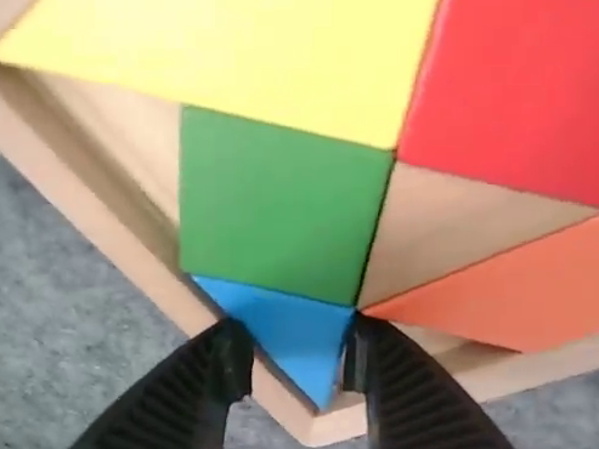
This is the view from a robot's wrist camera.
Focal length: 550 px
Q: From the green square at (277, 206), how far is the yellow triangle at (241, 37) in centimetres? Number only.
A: 3.5
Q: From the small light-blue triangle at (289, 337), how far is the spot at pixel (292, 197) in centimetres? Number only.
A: 4.2
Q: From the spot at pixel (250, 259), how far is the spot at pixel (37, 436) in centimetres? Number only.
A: 11.6
